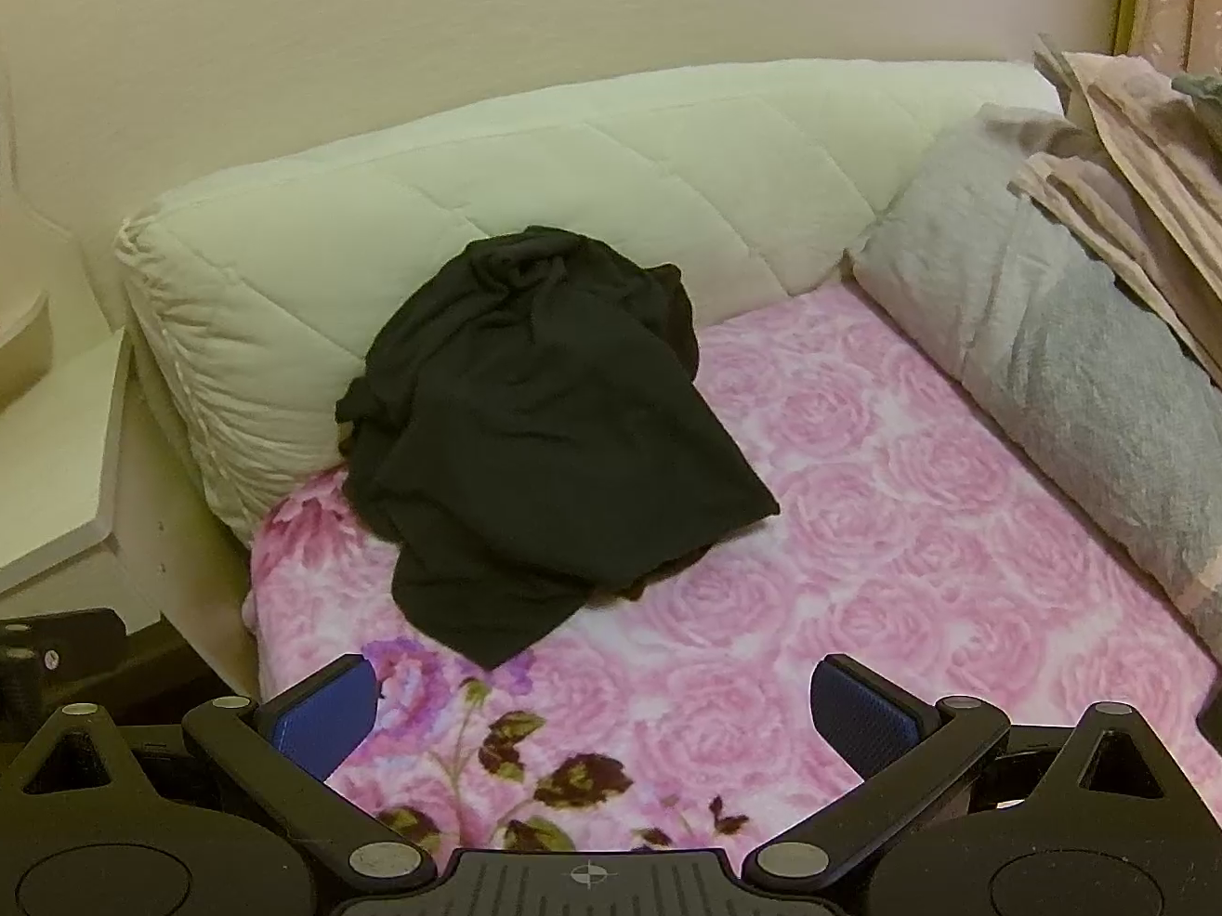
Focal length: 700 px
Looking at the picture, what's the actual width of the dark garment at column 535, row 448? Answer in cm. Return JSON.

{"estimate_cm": 33.1}

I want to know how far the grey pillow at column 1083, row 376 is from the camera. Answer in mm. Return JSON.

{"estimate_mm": 447}

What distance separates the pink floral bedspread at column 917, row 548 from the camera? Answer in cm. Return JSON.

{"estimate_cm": 49.5}

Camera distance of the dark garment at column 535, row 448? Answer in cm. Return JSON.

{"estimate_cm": 51.6}

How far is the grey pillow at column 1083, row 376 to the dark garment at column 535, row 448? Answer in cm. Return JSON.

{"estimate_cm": 45.7}

